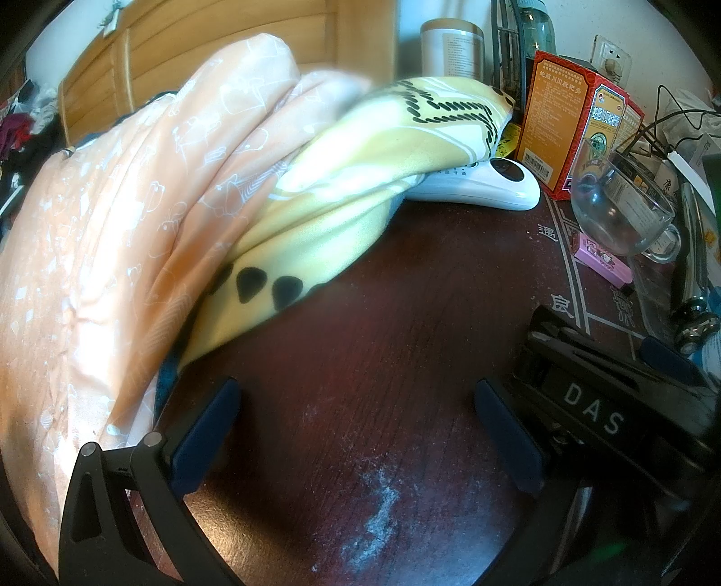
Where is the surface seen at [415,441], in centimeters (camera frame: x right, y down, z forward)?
(1.8, 4.3, 7.8)

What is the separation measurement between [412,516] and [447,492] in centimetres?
1.3

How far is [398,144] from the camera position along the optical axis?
0.077 meters

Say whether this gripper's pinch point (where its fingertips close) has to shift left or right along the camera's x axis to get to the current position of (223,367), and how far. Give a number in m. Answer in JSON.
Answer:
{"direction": "left", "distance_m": 0.047}

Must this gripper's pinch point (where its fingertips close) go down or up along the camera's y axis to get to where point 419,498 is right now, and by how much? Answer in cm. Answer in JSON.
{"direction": "down", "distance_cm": 2.4}

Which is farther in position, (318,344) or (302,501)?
(318,344)

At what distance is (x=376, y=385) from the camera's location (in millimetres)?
87

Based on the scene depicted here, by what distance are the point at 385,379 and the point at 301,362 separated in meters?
0.029

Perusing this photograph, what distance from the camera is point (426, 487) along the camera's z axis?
0.070 meters

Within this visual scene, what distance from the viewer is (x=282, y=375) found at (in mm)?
89

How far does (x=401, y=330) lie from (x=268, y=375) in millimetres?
48

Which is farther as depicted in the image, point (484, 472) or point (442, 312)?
point (442, 312)

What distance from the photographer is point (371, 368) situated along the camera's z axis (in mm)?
90

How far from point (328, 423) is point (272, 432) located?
0.73 inches

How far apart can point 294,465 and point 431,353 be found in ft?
0.193

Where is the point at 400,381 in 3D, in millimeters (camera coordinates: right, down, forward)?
(14, 26, 88)

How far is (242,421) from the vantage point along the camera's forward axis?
8.1cm

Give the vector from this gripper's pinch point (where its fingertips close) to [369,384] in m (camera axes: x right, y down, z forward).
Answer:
(0.004, -0.008, -0.043)

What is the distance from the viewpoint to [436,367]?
0.297ft

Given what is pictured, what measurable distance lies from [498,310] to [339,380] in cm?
6.6

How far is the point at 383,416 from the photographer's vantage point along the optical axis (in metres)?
0.083

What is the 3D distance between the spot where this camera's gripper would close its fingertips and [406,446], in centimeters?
5.6

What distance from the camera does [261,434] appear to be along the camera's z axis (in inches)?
3.13

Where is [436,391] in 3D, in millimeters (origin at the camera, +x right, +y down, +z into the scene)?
(26, 29, 87)
